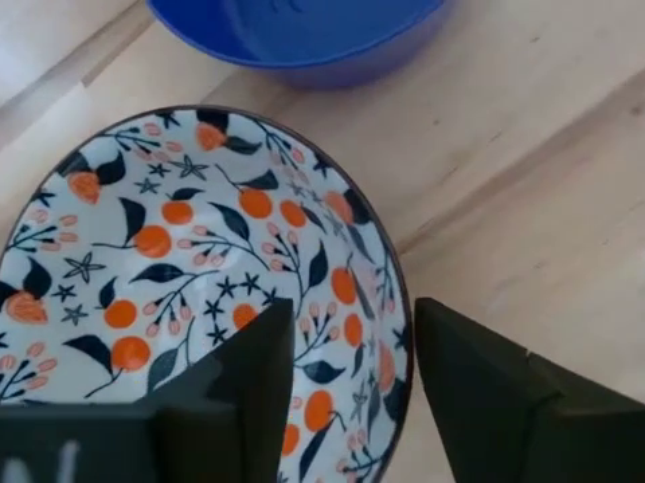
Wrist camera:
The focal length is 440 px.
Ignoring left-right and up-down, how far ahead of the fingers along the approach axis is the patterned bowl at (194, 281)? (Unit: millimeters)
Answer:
Looks like 43 mm.
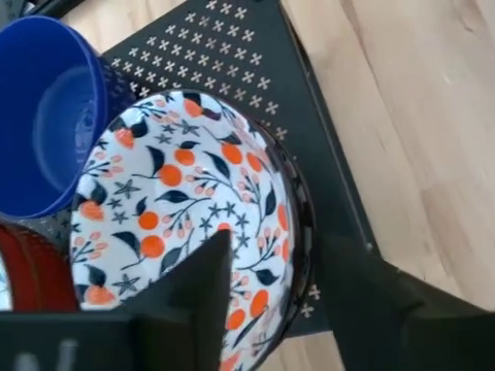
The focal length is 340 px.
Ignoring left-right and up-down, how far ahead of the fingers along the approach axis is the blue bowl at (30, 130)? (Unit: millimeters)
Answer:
Looks like 147 mm.
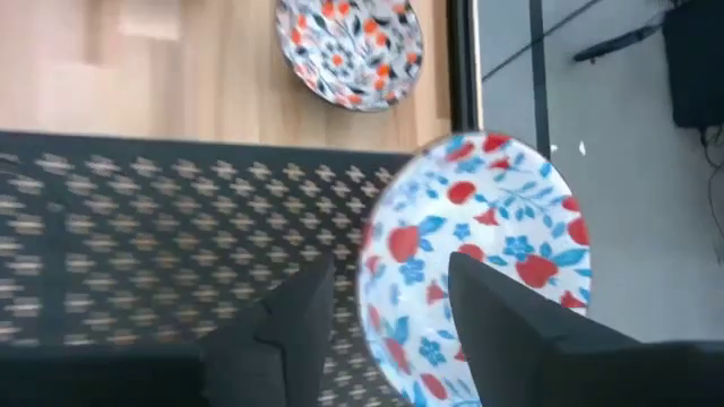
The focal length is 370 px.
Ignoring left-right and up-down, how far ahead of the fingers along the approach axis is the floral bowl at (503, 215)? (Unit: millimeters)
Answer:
Looks like 78 mm.
